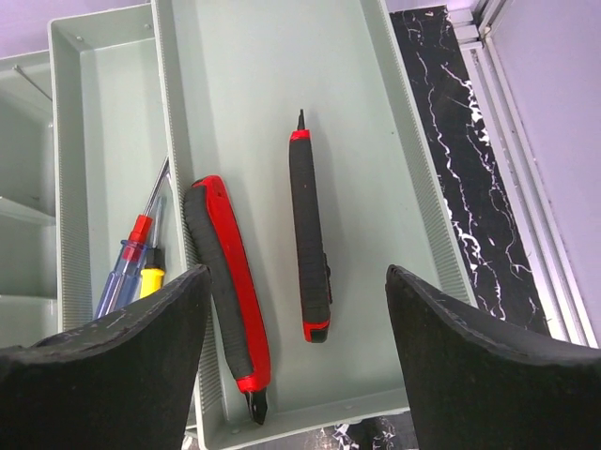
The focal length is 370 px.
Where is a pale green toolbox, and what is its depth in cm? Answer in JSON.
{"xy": [203, 82], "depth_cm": 29.1}
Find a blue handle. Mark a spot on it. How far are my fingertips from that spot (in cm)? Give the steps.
Where the fingertips would meet: at (299, 277), depth ≈ 14.9 cm
Blue handle: at (119, 288), depth ≈ 30.7 cm
Ahead = object depth - fingertip depth = 30.7 - 14.9 = 15.8 cm
Right of the fingertips ≈ -15.3 cm
Down from the fingertips ≈ 3.1 cm
Straight-line distance = √(ahead² + right² + down²) = √(15.8² + (-15.3)² + 3.1²) = 22.2 cm
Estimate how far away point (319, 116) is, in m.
0.284
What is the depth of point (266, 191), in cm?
27.0
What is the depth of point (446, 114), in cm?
49.0
